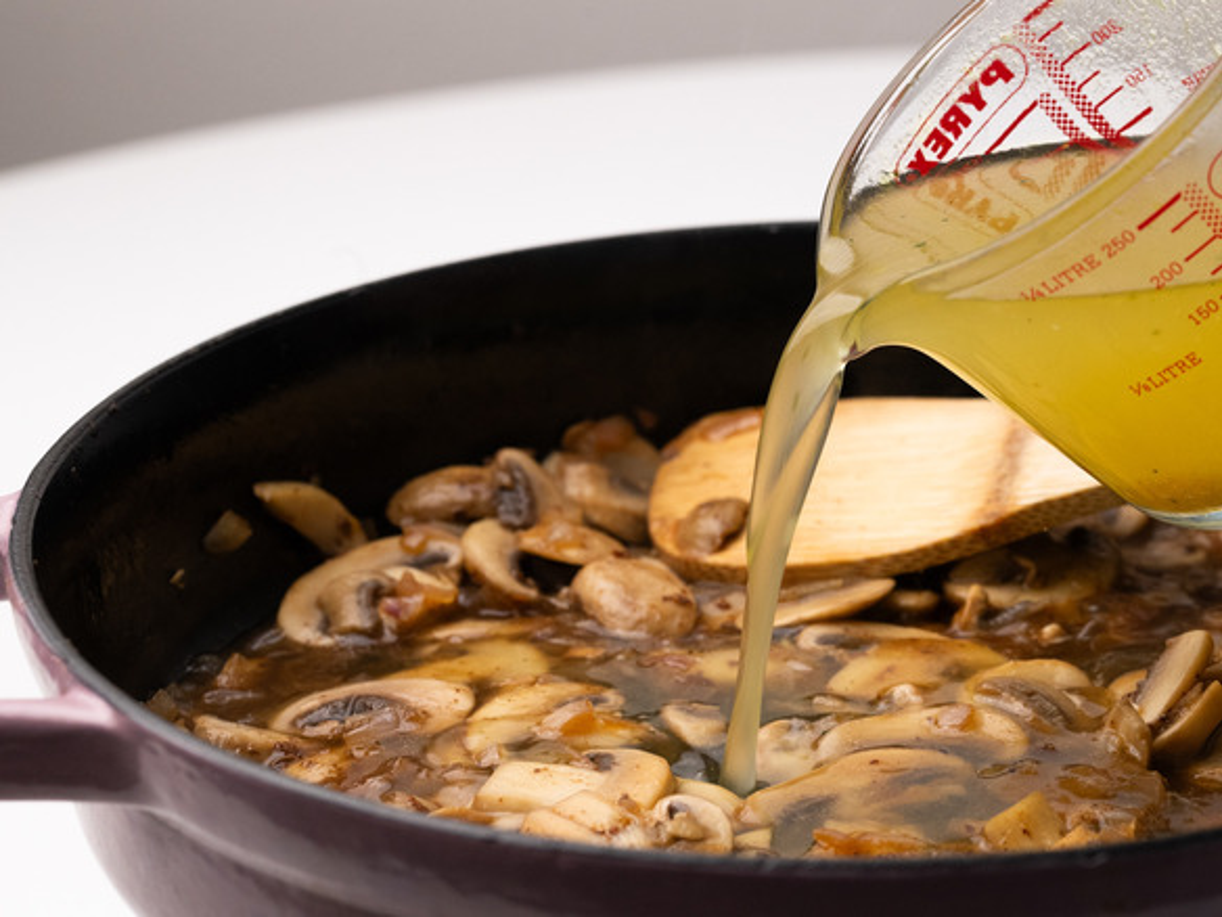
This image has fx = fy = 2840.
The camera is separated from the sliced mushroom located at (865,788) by 50.0 centimetres.
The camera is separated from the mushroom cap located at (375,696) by 56.3 centimetres.
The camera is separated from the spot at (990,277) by 45.7 centimetres.
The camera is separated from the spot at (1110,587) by 61.9 centimetres.
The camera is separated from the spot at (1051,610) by 60.6 centimetres.
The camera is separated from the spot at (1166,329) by 46.7 centimetres.
